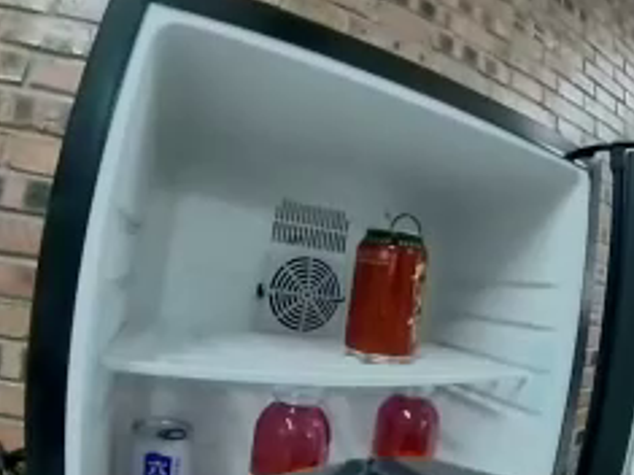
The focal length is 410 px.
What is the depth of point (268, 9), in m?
0.21
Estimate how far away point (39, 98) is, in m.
0.47
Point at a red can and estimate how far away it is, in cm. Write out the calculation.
Pixel: (384, 330)
Edges: (354, 282), (421, 291)
Size in pixels = sqrt((421 - 354)^2 + (291 - 282)^2) = 68 px
Actual size ≈ 5.8 cm
Depth = focal length * actual size / size in pixels = 410 * 5.8 / 68 = 35.0 cm
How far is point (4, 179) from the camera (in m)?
0.46
